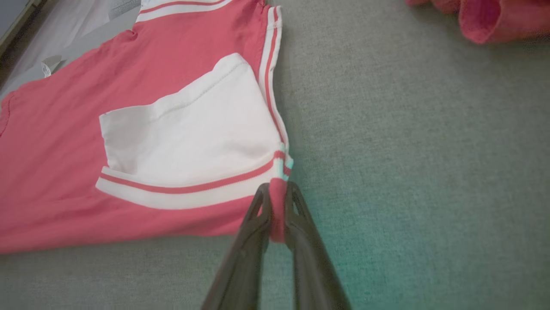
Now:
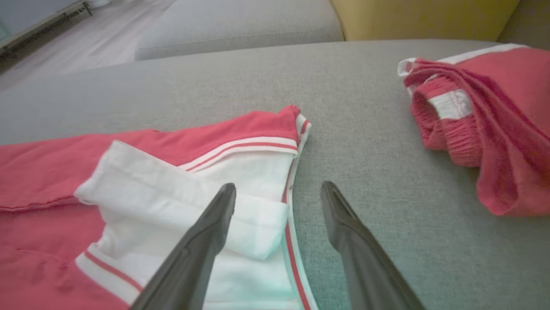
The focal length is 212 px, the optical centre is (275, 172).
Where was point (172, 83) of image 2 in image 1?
hidden
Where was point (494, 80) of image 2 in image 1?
out of view
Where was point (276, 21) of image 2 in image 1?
out of view
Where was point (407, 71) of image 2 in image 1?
out of view
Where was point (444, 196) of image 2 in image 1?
[432, 50]
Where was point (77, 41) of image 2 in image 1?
[54, 31]
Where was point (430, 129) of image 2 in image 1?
out of view
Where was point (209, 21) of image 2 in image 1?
out of view
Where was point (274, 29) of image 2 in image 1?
out of view
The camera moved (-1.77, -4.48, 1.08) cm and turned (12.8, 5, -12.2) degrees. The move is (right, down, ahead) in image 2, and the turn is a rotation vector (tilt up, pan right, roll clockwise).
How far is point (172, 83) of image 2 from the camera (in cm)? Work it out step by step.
Same point in image 1: hidden, so can't triangulate
Depth ≈ 28.5 cm
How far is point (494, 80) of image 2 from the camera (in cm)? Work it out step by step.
Same point in image 1: out of view, so can't triangulate
Depth ≈ 13.1 cm
